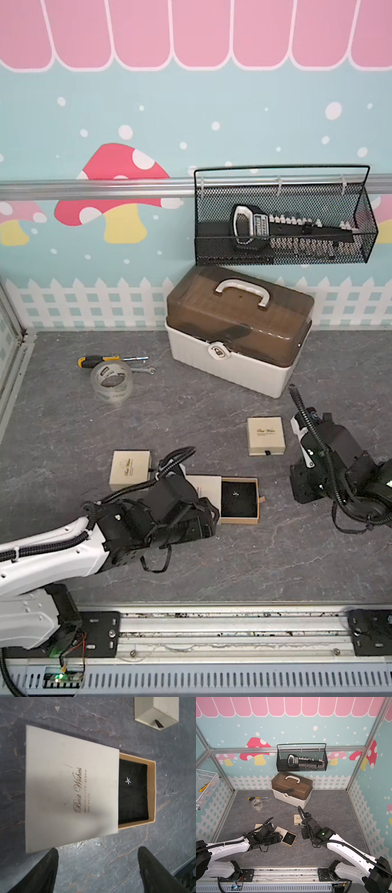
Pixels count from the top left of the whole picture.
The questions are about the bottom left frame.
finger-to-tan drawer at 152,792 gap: 6 inches
